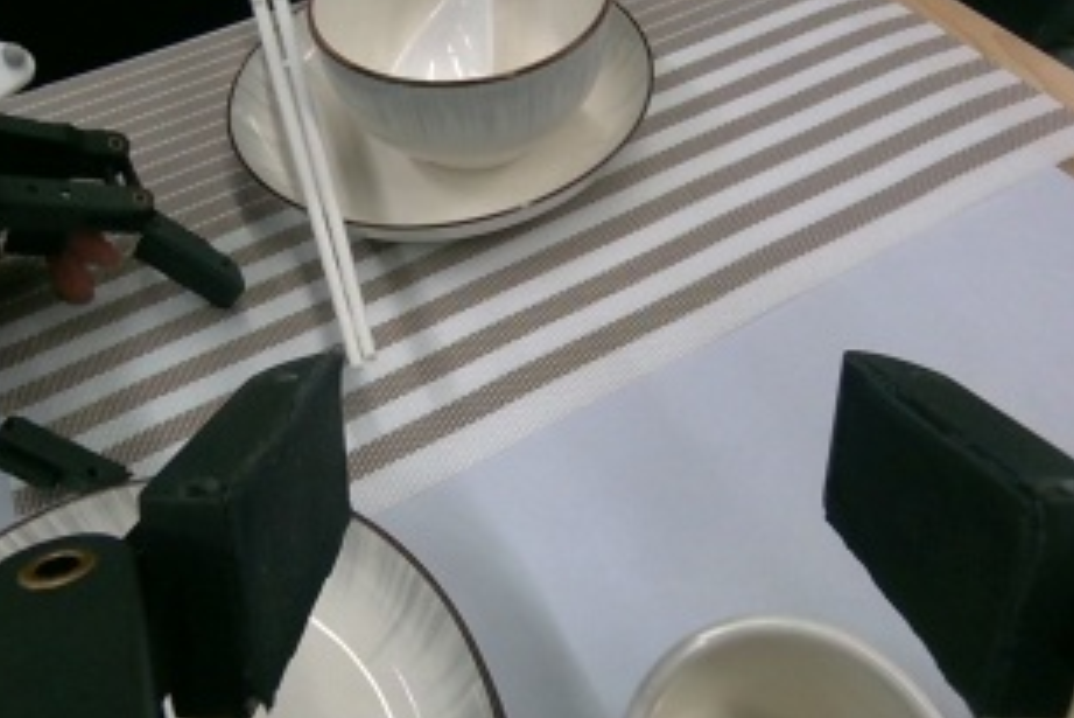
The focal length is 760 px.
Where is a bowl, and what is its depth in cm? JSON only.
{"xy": [767, 698], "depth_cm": 17.8}
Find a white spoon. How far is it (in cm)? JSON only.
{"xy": [449, 50], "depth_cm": 31.7}
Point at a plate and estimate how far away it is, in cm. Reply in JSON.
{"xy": [407, 201], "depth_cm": 31.1}
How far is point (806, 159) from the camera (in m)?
0.324
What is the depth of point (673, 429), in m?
0.255
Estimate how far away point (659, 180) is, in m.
0.322
